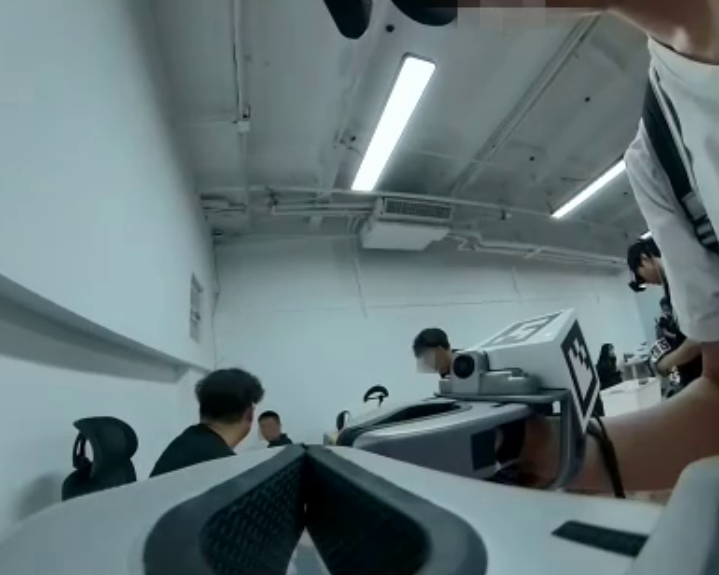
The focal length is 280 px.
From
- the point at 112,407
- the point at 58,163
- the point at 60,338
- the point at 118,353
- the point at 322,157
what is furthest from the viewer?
the point at 322,157

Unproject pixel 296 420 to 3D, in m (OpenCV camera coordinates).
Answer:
(-0.627, 1.396, 2.704)

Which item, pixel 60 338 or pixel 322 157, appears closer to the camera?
pixel 60 338

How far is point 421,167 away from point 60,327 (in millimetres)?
3289

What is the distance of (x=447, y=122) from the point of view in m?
2.52

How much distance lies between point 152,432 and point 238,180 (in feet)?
7.37

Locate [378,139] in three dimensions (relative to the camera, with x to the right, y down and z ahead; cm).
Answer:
(15.9, -106.0, 194.7)

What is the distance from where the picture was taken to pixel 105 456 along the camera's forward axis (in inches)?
20.85

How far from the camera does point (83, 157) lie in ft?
2.08

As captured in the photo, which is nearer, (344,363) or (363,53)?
(363,53)

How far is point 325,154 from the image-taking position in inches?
99.54

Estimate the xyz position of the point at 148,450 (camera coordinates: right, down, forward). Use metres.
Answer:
(-1.199, 0.963, 1.206)

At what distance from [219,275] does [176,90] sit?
6.477ft

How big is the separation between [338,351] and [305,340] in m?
0.40

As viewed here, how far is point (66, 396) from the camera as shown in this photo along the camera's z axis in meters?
0.64

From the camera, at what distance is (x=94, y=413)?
0.79m

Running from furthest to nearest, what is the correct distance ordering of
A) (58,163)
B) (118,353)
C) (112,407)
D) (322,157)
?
(322,157) → (118,353) → (112,407) → (58,163)

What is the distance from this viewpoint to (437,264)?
12.998ft

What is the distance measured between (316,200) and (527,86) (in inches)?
92.19

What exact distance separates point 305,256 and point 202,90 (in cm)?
212.4

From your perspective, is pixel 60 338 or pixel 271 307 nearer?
pixel 60 338

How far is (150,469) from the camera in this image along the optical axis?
1.17 meters

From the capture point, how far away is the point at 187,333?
6.129 feet
